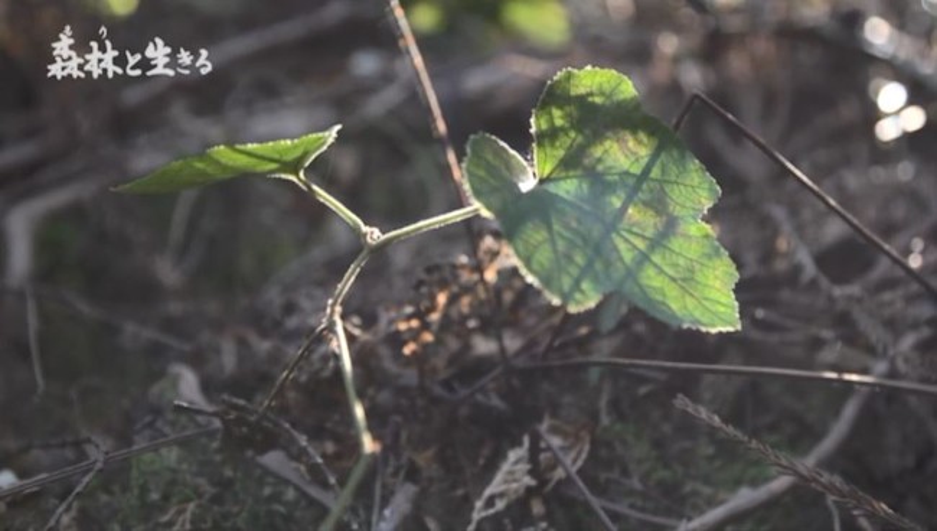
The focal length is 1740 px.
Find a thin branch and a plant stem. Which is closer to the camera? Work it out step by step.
Thin branch: at (33, 339), depth: about 49.5 cm
Plant stem: at (351, 390), depth: about 36.4 cm
Comparison: 36.4 < 49.5
Closer: plant stem
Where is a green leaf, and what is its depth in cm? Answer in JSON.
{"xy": [609, 207], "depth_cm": 38.6}
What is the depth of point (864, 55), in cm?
64.2
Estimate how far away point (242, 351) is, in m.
0.496
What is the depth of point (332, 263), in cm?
56.5
